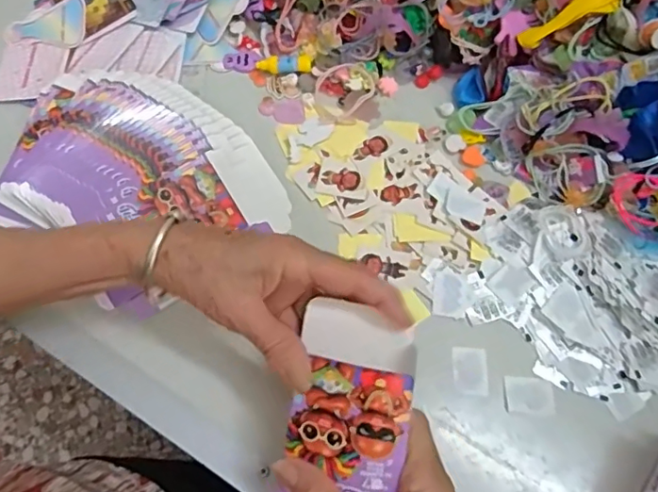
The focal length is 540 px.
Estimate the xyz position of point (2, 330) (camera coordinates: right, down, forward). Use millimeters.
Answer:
(-618, 159, 1004)

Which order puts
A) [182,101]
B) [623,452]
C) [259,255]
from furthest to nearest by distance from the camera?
[182,101] → [623,452] → [259,255]

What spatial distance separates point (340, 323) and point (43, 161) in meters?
0.255

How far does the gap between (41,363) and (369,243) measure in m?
0.831

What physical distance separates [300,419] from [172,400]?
0.116 metres

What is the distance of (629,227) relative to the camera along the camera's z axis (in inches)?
16.05

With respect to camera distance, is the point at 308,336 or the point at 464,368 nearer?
the point at 308,336

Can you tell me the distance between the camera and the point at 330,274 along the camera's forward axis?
0.305 meters

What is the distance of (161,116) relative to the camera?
1.346 feet

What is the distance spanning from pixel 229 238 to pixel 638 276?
290 millimetres

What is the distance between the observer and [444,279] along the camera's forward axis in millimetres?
406

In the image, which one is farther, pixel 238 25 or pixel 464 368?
pixel 238 25

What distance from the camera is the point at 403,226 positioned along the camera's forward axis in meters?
0.420

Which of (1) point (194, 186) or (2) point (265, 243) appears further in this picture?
(1) point (194, 186)

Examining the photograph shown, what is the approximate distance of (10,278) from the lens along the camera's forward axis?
29.7cm

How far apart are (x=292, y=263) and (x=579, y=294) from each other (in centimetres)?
21.9

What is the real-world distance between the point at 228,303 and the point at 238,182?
14.1 centimetres

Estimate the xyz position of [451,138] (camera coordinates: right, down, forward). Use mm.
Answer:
(102, -91, 454)

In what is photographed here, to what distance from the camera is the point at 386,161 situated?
43.7 cm

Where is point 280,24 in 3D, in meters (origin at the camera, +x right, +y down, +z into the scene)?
(-0.045, -0.202, 0.477)

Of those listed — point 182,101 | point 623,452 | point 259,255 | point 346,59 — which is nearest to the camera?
point 259,255

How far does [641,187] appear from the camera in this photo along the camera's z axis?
409 millimetres

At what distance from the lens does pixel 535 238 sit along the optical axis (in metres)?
0.409
